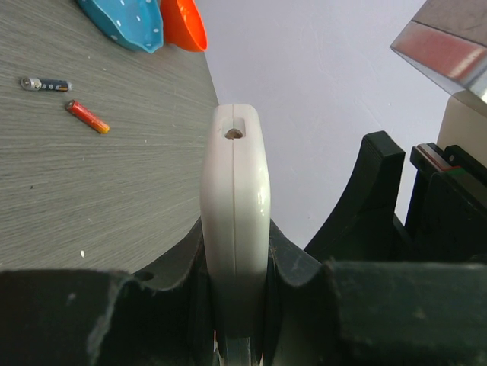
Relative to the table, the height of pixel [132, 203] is 0 cm.
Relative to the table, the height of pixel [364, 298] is 20 cm.
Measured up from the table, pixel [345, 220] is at 20 cm.
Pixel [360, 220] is 21 cm above the table.
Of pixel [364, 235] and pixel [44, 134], pixel [364, 235] is higher.
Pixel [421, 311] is 20 cm above the table.
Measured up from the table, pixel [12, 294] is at 16 cm.
